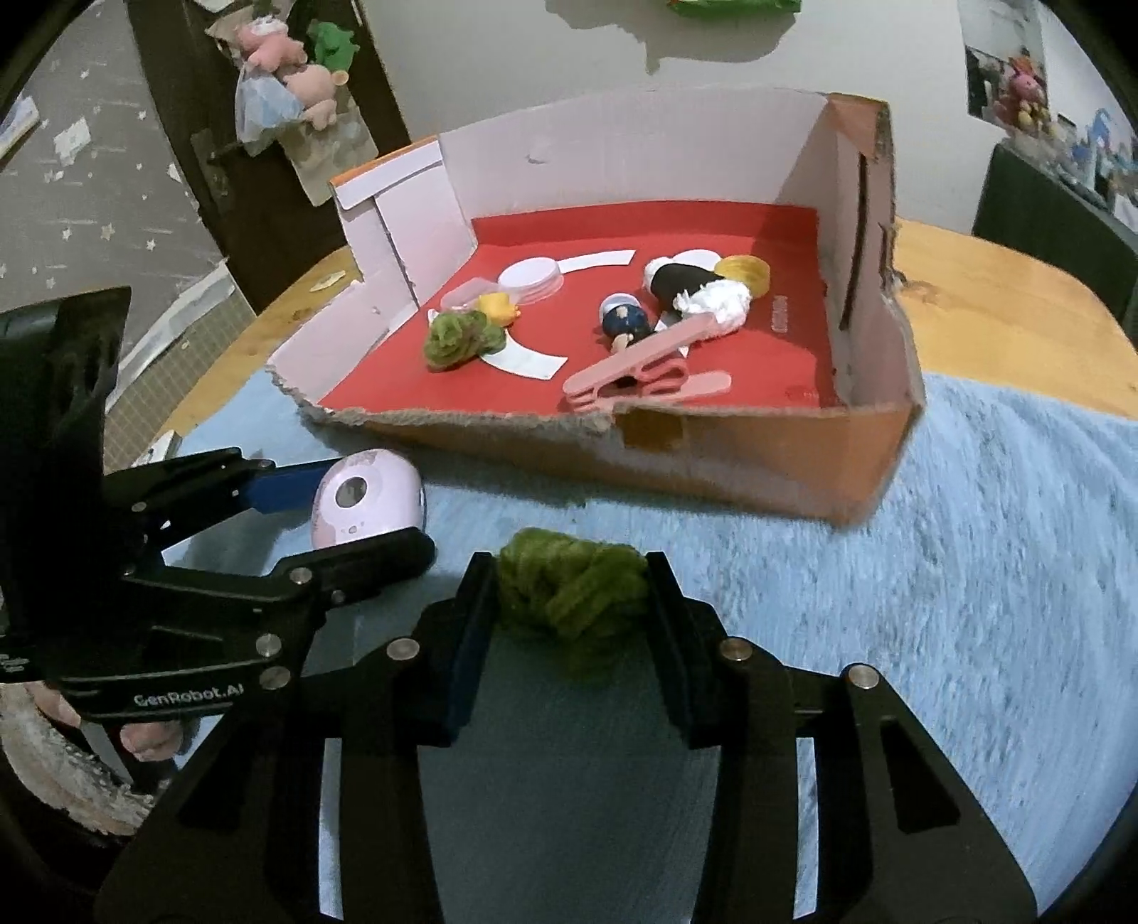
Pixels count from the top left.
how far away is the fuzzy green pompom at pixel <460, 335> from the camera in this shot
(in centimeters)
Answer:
roughly 20.1 cm
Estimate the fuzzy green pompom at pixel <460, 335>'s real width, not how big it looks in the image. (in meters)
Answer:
roughly 0.036 m
